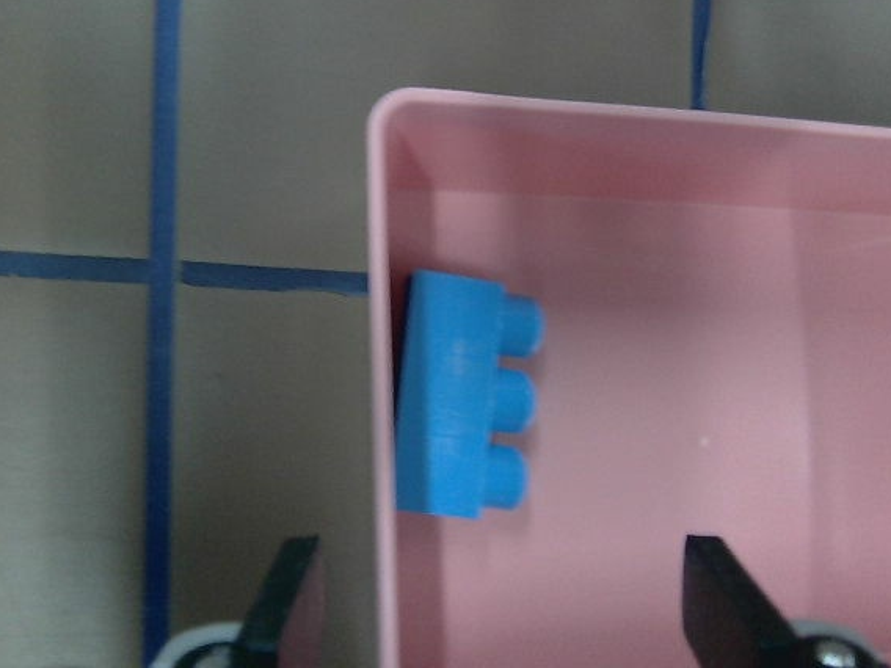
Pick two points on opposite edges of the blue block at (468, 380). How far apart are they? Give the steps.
Real size ≈ 9.3 cm
Opposite edges: (453, 514), (480, 279)
Apparent size = √((480 − 453)² + (514 − 279)²) = 237 px
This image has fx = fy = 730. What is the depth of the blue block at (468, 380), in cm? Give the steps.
Depth = focal length × real size / apparent size = 730 × 9.3 / 237 = 28.6 cm
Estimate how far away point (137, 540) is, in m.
0.295
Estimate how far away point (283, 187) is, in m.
0.311
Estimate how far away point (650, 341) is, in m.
0.340
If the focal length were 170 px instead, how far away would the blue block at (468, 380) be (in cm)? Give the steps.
Depth = focal length × real size / apparent size = 170 × 9.3 / 237 = 6.7 cm
